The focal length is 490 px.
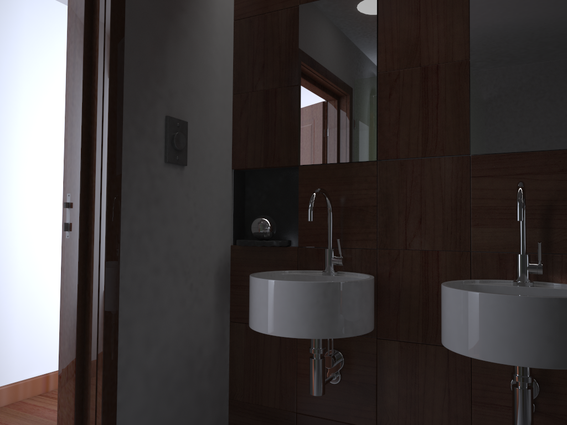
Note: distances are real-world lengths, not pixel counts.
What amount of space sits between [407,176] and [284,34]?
0.77 m

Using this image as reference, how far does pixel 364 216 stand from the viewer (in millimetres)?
1783

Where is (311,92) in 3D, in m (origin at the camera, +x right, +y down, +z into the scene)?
(0.11, -0.47, 1.90)

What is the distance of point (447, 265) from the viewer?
5.38 feet

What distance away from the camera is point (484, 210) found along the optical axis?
5.23 feet

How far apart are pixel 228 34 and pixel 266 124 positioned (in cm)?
43

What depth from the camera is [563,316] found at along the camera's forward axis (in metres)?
1.14

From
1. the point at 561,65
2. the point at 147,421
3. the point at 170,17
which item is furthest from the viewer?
the point at 170,17

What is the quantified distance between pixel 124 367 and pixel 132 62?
0.96m

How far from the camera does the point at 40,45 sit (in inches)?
120

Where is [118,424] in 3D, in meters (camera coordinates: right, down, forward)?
(-0.51, 0.65, 1.51)

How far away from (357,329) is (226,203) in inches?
32.0

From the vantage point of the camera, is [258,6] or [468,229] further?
[258,6]

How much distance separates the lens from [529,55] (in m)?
1.54

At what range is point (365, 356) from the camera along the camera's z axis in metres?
1.76

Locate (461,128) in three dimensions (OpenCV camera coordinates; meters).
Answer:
(0.59, -0.28, 1.64)

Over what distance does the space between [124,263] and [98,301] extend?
0.45 ft

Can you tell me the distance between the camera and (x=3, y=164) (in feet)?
9.25

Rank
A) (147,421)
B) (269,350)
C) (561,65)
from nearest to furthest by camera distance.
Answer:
(561,65), (147,421), (269,350)

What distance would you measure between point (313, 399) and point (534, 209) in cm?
103

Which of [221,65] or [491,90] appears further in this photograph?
[221,65]

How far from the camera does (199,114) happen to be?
1.87 meters

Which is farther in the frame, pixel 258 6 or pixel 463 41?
pixel 258 6
